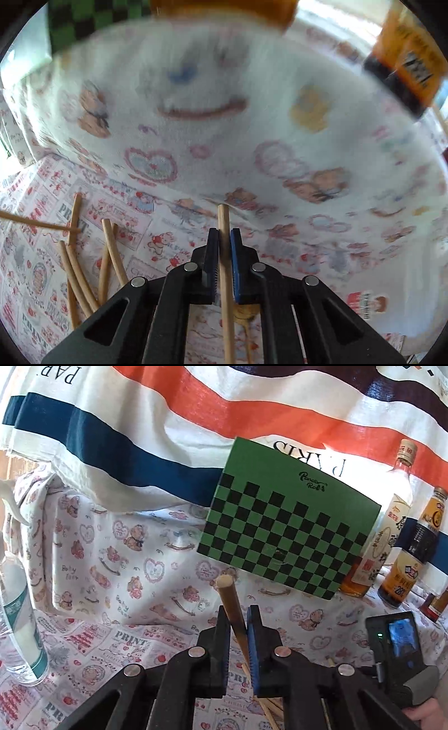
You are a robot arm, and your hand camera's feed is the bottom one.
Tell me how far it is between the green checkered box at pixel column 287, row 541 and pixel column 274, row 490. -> around 56 millimetres
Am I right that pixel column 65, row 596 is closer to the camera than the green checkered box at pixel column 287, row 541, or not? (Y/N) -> N
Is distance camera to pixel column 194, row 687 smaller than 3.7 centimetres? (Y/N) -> N
